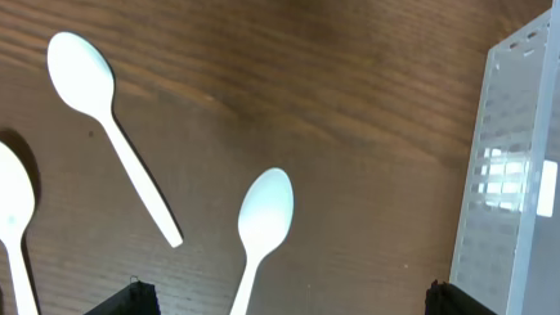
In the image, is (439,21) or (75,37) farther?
(439,21)

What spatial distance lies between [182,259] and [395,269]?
0.159 metres

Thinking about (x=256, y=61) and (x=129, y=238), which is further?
(x=256, y=61)

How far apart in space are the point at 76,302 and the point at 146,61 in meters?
0.174

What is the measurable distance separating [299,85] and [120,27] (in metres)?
0.136

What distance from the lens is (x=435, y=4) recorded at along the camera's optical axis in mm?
338

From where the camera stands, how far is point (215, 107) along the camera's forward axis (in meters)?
0.306

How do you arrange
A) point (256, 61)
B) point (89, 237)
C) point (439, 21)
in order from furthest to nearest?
point (439, 21), point (256, 61), point (89, 237)

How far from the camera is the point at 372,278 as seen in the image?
31.4cm

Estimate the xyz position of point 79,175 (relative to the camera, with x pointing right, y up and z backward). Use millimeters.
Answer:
(-138, -12, -289)

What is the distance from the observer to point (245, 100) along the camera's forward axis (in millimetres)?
310

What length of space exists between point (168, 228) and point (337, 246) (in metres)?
0.124

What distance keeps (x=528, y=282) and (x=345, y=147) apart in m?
0.186

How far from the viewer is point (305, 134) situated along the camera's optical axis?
314 mm

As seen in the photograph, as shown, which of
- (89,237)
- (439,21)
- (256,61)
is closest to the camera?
(89,237)

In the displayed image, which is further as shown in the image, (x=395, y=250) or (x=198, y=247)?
(x=395, y=250)

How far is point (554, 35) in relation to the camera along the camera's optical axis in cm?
25.7

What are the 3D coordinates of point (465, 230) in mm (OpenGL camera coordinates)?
(141, -56, -315)

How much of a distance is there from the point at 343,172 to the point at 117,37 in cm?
19.1

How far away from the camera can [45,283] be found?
281 mm

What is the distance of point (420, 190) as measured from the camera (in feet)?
1.064

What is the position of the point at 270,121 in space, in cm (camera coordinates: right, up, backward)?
(-0.7, 2.7, -31.1)

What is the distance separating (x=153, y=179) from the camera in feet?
0.973
